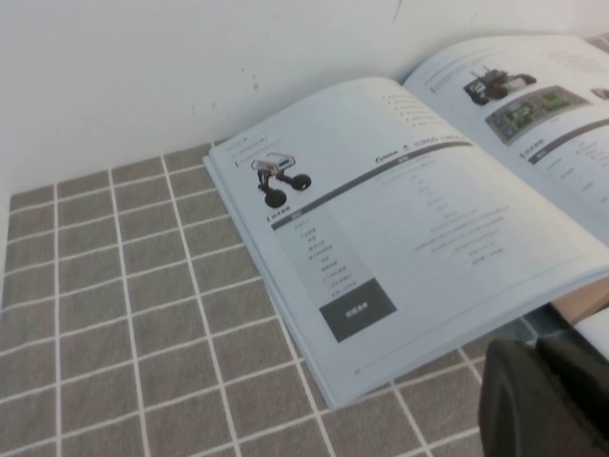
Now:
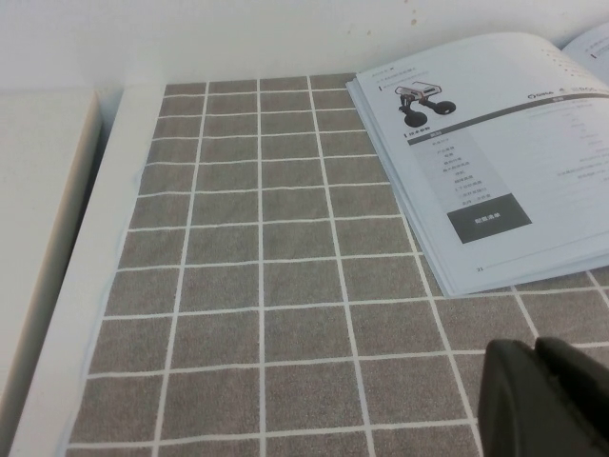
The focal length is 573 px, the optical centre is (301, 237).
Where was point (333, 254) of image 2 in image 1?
[215, 382]
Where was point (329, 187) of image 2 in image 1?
[201, 295]
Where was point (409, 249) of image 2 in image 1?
[290, 357]
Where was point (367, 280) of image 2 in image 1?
[253, 407]
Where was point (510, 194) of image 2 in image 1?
[373, 279]
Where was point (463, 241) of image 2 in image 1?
[338, 339]
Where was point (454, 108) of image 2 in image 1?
[309, 181]
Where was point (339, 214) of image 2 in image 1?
[215, 329]
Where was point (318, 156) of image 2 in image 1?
[185, 258]
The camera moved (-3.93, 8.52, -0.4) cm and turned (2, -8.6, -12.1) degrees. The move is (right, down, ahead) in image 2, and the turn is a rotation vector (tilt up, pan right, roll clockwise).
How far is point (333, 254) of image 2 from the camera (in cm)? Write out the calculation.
In image 1: (215, 382)
Lens distortion: small
With the camera's turn undone = (215, 382) rotated by (-2, 8.6, 12.1) degrees = (270, 389)
Disparity in y = 389 - 254 = 135 px
Pixels from centre = 389 - 237 = 152 px
Depth = (focal length · move down - pixels from centre · move ahead) / disparity = (573 · 8.52 - 152 · (-0.4)) / 135 = (4881.96 - (-60.8)) / 135 = 4942.76 / 135 = 36.6 cm
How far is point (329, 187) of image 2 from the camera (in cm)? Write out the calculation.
In image 1: (201, 295)
Lens distortion: small
With the camera's turn undone = (201, 295) rotated by (-2, 8.6, 12.1) degrees = (275, 301)
Disparity in y = 301 - 187 = 114 px
Pixels from centre = 301 - 237 = 64 px
Depth = (focal length · move down - pixels from centre · move ahead) / disparity = (573 · 8.52 - 64 · (-0.4)) / 114 = (4881.96 - (-25.6)) / 114 = 4907.56 / 114 = 43.0 cm
